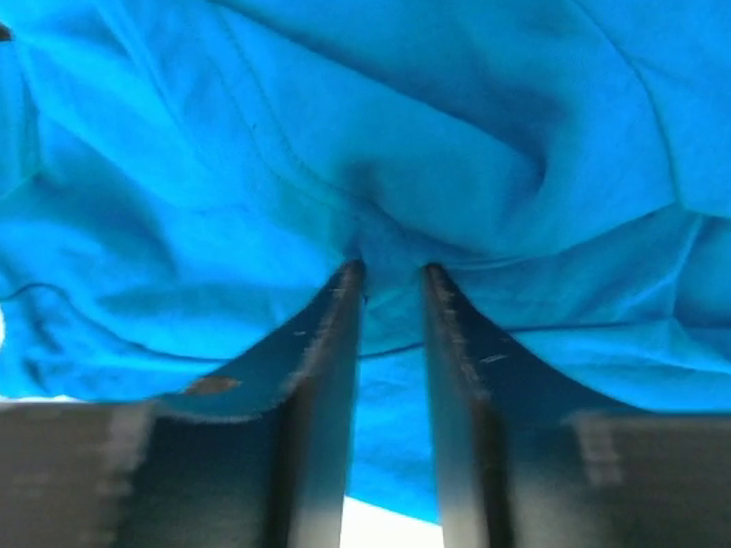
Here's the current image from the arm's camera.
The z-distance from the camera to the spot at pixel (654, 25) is 11.9 centimetres.
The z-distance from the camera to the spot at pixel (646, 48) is 12.1 centimetres.
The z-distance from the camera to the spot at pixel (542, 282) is 14.7 centimetres.
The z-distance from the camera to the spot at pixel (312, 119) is 15.6 centimetres.
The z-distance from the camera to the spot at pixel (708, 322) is 14.0 centimetres.
